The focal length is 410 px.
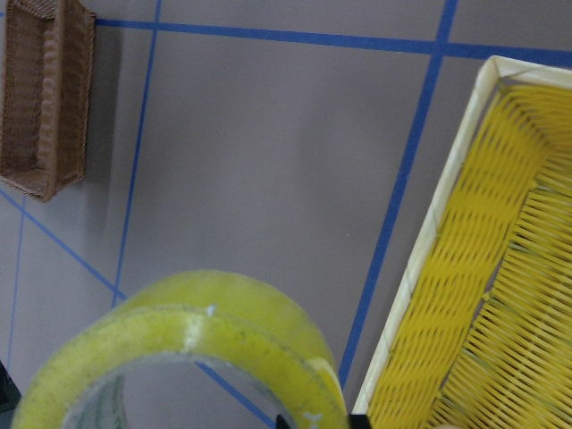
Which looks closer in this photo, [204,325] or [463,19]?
[204,325]

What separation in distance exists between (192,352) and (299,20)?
14.82 inches

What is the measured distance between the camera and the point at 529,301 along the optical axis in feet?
0.923

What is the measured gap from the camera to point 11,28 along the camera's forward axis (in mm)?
739

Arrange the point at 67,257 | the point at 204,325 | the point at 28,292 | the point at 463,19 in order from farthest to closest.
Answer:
1. the point at 28,292
2. the point at 67,257
3. the point at 463,19
4. the point at 204,325

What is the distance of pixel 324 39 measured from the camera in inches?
15.29

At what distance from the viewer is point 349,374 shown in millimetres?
381

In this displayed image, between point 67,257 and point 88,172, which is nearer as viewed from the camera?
point 88,172

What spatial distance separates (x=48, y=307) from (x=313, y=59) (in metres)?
0.718

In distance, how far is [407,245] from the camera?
34.2 centimetres

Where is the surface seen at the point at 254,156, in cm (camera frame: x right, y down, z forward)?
(-3.5, -6.2, 45.1)

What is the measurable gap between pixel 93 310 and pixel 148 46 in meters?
0.432

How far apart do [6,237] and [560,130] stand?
1.065 meters

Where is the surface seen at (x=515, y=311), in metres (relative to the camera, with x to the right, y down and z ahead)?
(0.160, 0.069, 0.287)

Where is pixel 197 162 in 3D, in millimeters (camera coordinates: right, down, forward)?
(-109, -63, 512)

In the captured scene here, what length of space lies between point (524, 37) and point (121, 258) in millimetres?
573

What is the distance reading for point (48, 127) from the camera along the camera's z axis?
30.17 inches

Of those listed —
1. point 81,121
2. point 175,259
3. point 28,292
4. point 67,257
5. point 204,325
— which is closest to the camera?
point 204,325

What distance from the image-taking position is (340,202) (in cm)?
38.2

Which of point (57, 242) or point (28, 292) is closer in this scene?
point (57, 242)

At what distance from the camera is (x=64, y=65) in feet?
2.032

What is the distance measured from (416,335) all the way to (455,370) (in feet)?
0.188

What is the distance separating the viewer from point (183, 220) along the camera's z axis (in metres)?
0.533
